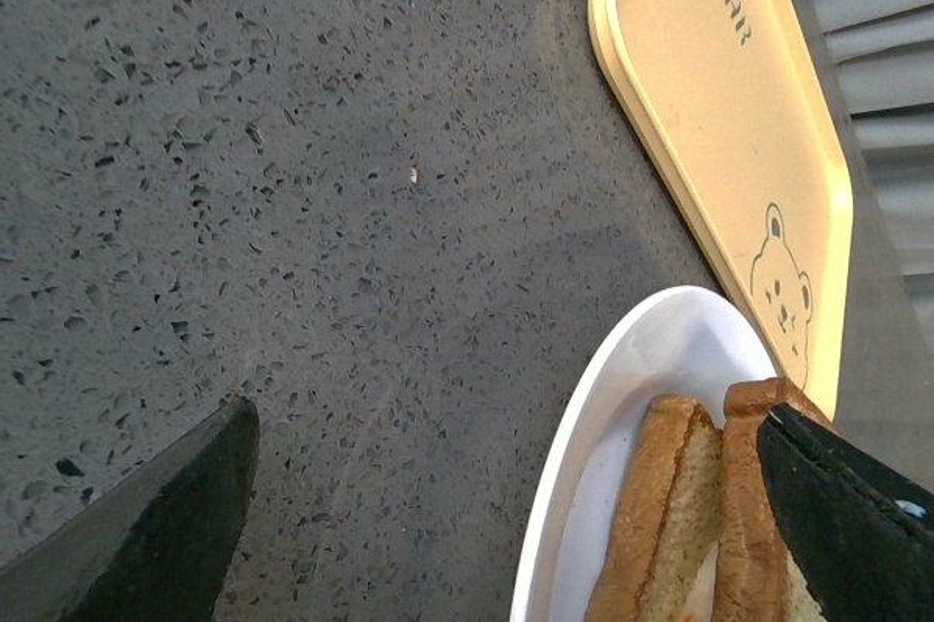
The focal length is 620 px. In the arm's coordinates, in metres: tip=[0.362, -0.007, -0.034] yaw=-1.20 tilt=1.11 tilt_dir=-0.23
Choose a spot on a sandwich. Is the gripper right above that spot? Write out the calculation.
Sandwich: at (702, 577)
Where the gripper would land: (324, 429)
Offset right in the picture ≈ 0.115 m
Offset up in the picture ≈ -0.036 m
Picture right, in the arm's axes = (cos(yaw), sin(yaw)) = (cos(-1.20), sin(-1.20)) = (0.362, -0.932)
Picture up, in the arm's axes = (-sin(yaw), cos(yaw)) = (0.932, 0.362)
Move = offset right * picture right + offset up * picture up = 0.115 * (0.362, -0.932) + (-0.036) * (0.932, 0.362) = (0.008, -0.120) m
New position = tip + move = (0.362, -0.007) + (0.008, -0.120) = (0.370, -0.127) m
Distance to move = sqrt(0.008^2 + (-0.120)^2) = 0.120 m
Lined up (within 0.02 m)? 0.120 >= 0.02, so no
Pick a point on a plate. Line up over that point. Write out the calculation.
Plate: at (685, 342)
Where the gripper would land: (324, 429)
Offset right in the picture ≈ 0.113 m
Offset up in the picture ≈ 0.034 m
Picture right, in the arm's axes = (cos(yaw), sin(yaw)) = (cos(-1.20), sin(-1.20)) = (0.362, -0.932)
Picture up, in the arm's axes = (-sin(yaw), cos(yaw)) = (0.932, 0.362)
Move = offset right * picture right + offset up * picture up = 0.113 * (0.362, -0.932) + 0.034 * (0.932, 0.362) = (0.073, -0.093) m
New position = tip + move = (0.362, -0.007) + (0.073, -0.093) = (0.435, -0.100) m
Distance to move = sqrt(0.073^2 + (-0.093)^2) = 0.118 m
Lined up before moving (within 0.02 m)? 0.118 >= 0.02, so no
